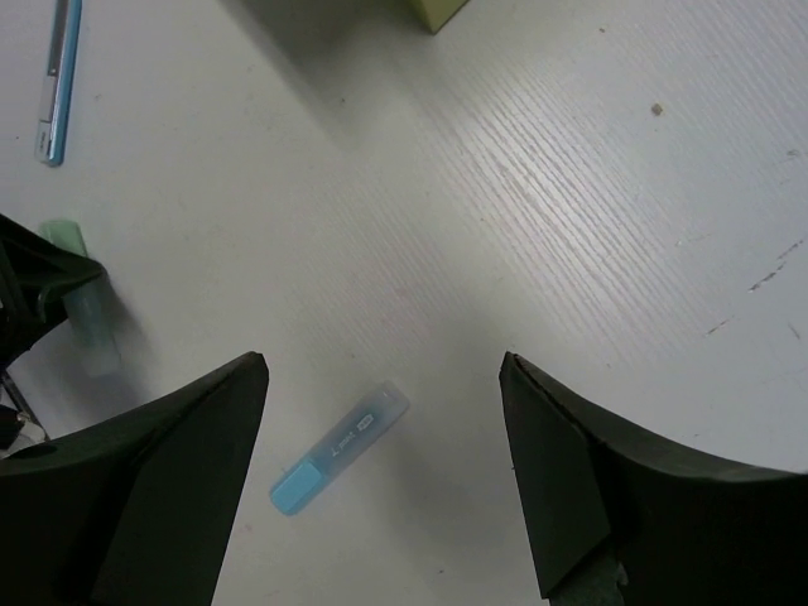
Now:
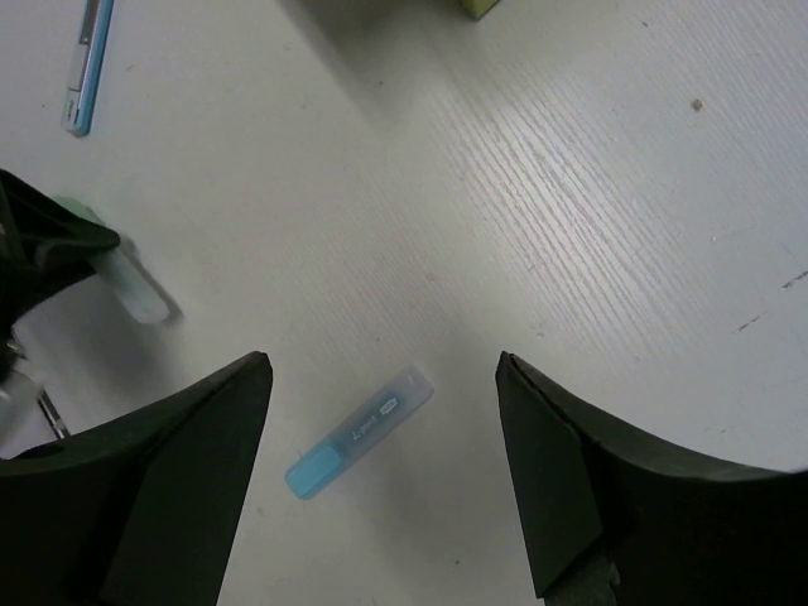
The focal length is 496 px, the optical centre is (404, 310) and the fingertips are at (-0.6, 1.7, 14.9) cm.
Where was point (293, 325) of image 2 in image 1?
[269, 343]
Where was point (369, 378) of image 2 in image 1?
[346, 394]
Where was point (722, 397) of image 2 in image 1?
[695, 400]
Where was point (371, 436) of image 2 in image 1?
[350, 451]
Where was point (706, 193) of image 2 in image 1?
[670, 198]
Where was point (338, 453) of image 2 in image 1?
[319, 470]
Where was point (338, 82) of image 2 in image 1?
[301, 102]
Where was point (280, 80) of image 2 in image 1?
[245, 102]
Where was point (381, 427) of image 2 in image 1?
[360, 442]
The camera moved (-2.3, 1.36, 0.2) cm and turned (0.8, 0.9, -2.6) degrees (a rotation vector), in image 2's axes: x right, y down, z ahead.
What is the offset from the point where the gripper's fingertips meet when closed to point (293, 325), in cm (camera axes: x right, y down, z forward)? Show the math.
Match in image 1: (269, 343)
Lens distortion: small
Without the rotation = (269, 343) rotated by (-0.8, -0.9, 2.6) degrees = (259, 344)
Parallax in x = 259 - 293 = -34 px
Pixels from centre = 259 - 404 = -145 px
Depth = (focal length * move right - pixels from centre * move ahead) / parallax = (496 * (-2.3) - (-145) * 0.2) / (-34) = (-1140.8 - (-29)) / (-34) = -1111.8 / (-34) = 32.7 cm
Right of the camera = (x - centre x) * depth / focal length = (293 - 404) * 32.7 / 496 = -7.3 cm
Down from the camera = (y - centre y) * depth / focal length = (325 - 310) * 32.7 / 496 = 1.0 cm
Offset = (right, down, depth) - fingertips = (-7.3, 1.0, 32.7) - (-0.6, 1.7, 14.9) = (-6.7, -0.7, 17.8) cm
Between the fingers? no
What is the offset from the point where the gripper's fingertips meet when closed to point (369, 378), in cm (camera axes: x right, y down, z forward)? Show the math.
Match in image 1: (346, 394)
Lens distortion: small
Without the rotation = (346, 394) rotated by (-0.8, -0.9, 2.6) degrees = (334, 398)
Parallax in x = 334 - 369 = -35 px
Pixels from centre = 334 - 404 = -70 px
Depth = (focal length * move right - pixels from centre * move ahead) / parallax = (496 * (-2.3) - (-70) * 0.2) / (-35) = (-1140.8 - (-14)) / (-35) = -1126.8 / (-35) = 32.2 cm
Right of the camera = (x - centre x) * depth / focal length = (369 - 404) * 32.2 / 496 = -2.3 cm
Down from the camera = (y - centre y) * depth / focal length = (378 - 310) * 32.2 / 496 = 4.4 cm
Offset = (right, down, depth) - fingertips = (-2.3, 4.4, 32.2) - (-0.6, 1.7, 14.9) = (-1.7, 2.7, 17.3) cm
Between the fingers? no
